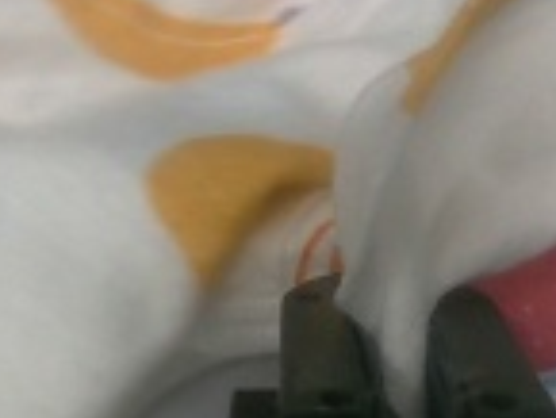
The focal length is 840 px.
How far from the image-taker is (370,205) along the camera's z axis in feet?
0.309

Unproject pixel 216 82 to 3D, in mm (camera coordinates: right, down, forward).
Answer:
(-9, -18, 126)

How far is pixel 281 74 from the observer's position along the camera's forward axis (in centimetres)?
12.5

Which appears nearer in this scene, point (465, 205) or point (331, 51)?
point (465, 205)

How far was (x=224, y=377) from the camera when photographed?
111 mm

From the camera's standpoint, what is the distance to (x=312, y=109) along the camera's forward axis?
12.0 cm

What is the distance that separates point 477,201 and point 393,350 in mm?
20

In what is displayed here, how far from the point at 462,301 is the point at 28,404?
0.167ft

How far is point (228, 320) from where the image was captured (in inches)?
4.28

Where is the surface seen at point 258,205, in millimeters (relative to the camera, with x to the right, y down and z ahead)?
(-2, 0, 110)

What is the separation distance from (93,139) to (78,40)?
2.7 cm

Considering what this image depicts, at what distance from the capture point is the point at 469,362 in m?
0.080

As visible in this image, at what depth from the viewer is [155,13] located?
0.459ft

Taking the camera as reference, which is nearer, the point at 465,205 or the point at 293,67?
the point at 465,205

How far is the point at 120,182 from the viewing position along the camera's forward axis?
0.356ft

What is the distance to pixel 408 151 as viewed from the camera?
0.095 metres

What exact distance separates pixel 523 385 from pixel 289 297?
0.032 m

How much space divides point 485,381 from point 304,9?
0.079 m

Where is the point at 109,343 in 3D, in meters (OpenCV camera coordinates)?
(-0.020, 0.016, 0.097)
